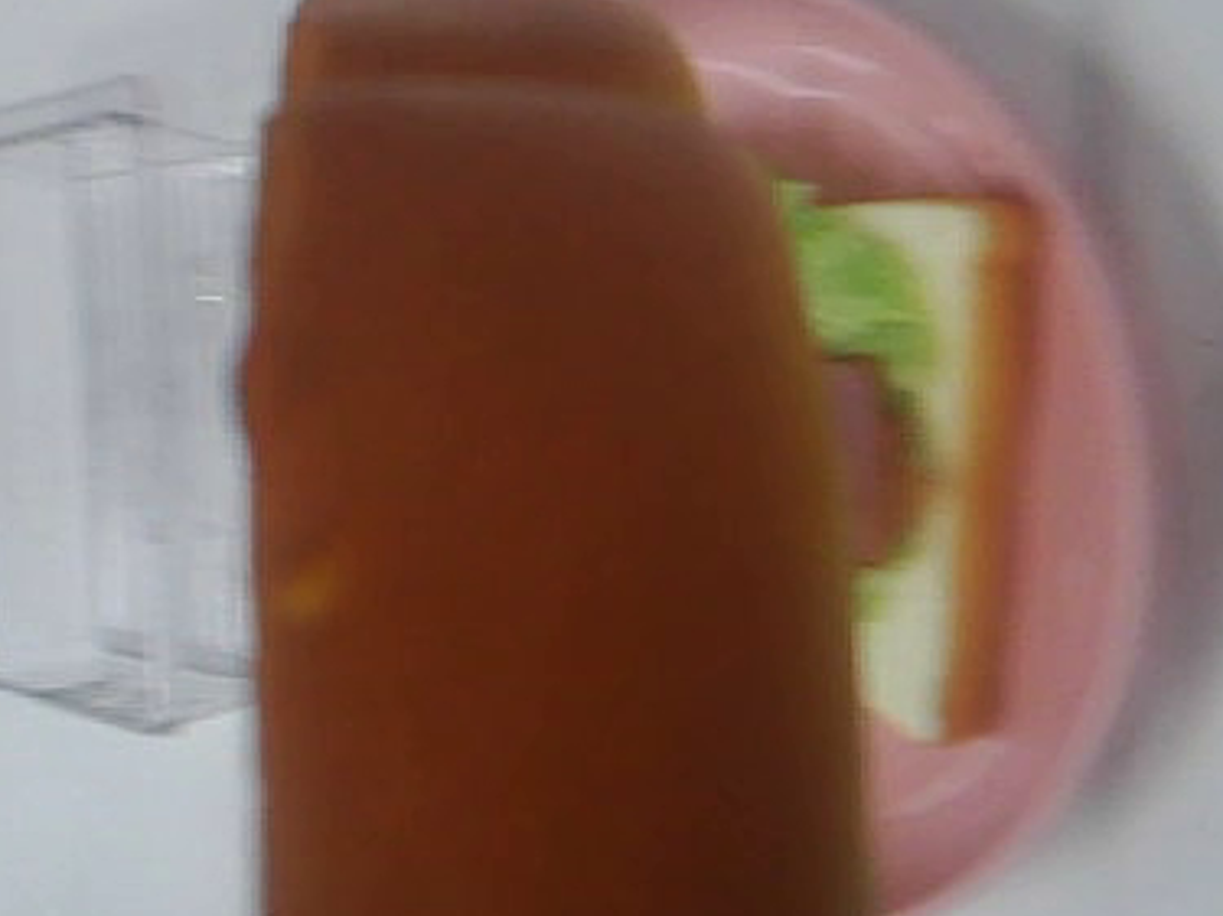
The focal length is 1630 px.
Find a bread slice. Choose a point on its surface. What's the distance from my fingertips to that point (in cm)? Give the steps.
Where the fingertips would meet: at (512, 911), depth ~ 12.0 cm
Bread slice: at (934, 607), depth ~ 32.6 cm
Forward = object depth - fingertip depth = 32.6 - 12.0 = 20.6 cm
Right of the fingertips ~ 8.5 cm
Down from the fingertips ~ -0.7 cm
Distance = sqrt(forward**2 + right**2 + down**2) = sqrt(20.6**2 + 8.5**2 + (-0.7)**2) = 22.3 cm
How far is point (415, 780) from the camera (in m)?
0.07
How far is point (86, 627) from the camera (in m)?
0.61
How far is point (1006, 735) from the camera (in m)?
0.33
